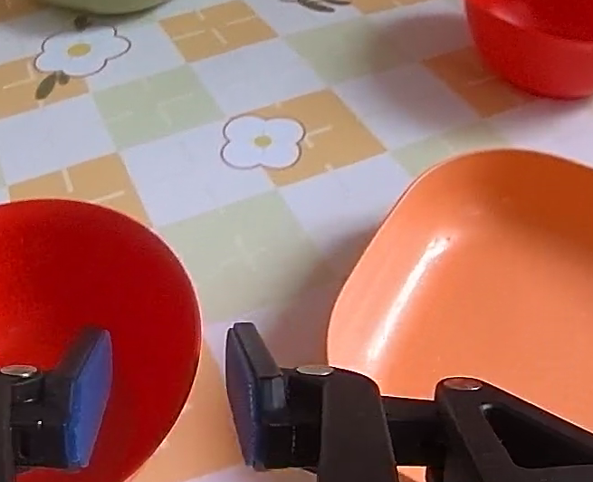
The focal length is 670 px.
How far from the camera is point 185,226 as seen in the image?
286 millimetres

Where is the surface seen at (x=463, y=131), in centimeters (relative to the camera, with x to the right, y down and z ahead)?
(8.3, -5.1, 32.2)

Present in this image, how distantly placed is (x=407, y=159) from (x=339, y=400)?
23.1 centimetres

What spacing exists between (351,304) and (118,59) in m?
0.23

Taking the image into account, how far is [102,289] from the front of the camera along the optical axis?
0.19 m

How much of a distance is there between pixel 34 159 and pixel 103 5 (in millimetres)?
130

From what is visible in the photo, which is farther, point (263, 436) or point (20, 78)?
point (20, 78)

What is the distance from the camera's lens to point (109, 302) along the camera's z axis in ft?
0.63

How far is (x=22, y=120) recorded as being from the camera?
0.34 m

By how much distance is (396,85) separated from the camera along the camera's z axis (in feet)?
1.15

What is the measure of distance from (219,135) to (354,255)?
0.320 feet

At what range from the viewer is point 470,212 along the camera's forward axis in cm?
26.5

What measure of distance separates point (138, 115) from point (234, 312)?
0.445ft

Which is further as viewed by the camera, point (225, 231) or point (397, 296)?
point (225, 231)

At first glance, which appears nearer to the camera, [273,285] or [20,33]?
[273,285]

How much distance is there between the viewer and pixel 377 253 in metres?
0.24

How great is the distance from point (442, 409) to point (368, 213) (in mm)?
201

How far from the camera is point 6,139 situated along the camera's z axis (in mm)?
327

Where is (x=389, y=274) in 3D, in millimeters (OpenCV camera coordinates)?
(34, 12, 243)

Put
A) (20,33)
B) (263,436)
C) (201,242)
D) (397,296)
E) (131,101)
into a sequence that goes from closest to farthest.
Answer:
(263,436)
(397,296)
(201,242)
(131,101)
(20,33)

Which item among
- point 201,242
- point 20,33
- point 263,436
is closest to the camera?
point 263,436

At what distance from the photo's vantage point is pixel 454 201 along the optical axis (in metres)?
0.26

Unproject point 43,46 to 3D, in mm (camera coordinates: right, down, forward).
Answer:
(-155, -120, 386)
